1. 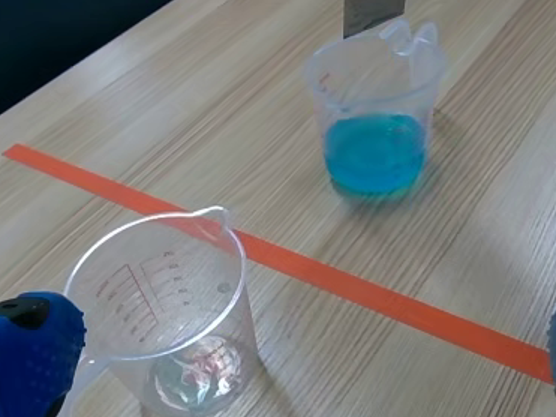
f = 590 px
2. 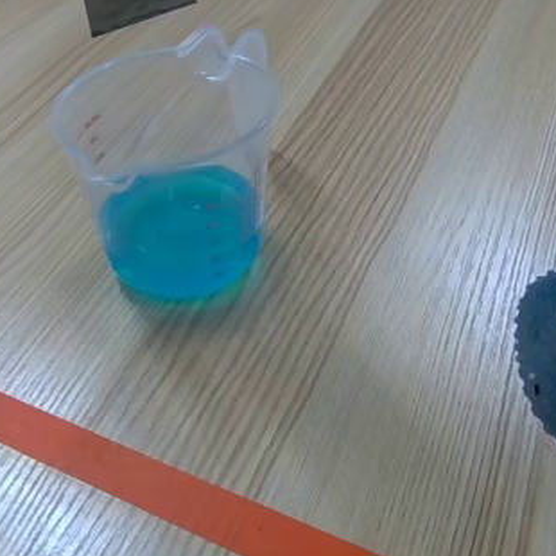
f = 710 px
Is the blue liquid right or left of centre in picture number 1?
Right
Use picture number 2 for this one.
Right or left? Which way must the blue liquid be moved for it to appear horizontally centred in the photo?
Right
